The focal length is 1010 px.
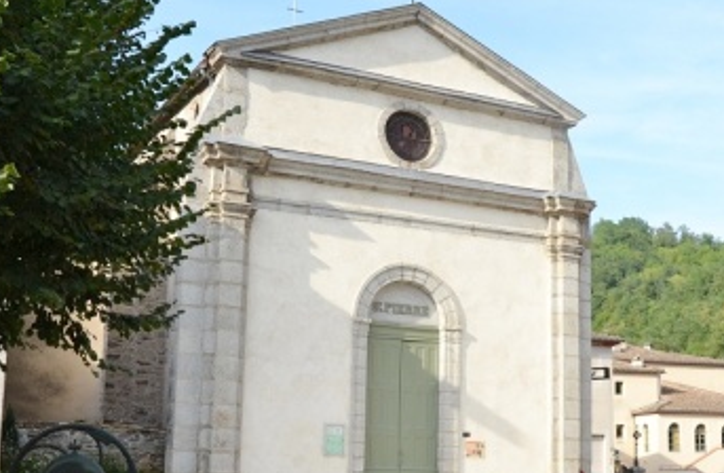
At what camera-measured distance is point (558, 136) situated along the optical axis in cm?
2317

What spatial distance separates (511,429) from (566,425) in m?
1.23

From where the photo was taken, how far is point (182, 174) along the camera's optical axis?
28.2 feet

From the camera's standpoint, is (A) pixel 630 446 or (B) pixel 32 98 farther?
(A) pixel 630 446

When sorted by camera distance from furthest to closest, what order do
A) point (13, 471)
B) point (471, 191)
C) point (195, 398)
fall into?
point (471, 191), point (195, 398), point (13, 471)

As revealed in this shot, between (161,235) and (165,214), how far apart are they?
43cm

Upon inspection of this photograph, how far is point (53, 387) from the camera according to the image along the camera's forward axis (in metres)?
21.5

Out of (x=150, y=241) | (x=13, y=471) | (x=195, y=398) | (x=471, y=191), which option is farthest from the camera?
(x=471, y=191)

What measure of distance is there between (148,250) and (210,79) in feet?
40.9

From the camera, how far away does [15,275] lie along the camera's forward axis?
7.15 m

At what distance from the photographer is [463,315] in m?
21.0

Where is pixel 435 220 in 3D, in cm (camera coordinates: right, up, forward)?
(155, 33, 2122)

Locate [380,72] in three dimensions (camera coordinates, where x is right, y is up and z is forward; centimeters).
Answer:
(40, 339, 2123)

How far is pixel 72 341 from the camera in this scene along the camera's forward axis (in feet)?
27.9

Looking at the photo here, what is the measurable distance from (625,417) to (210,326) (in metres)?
43.7

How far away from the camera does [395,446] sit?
19990 millimetres

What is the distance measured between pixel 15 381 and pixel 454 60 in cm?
1161

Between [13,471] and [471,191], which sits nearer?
[13,471]

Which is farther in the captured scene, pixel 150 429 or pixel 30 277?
pixel 150 429

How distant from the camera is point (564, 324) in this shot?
2175 centimetres

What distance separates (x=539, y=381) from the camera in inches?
848

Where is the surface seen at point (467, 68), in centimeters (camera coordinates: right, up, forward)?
(231, 366, 2233)

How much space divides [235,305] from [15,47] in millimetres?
12270
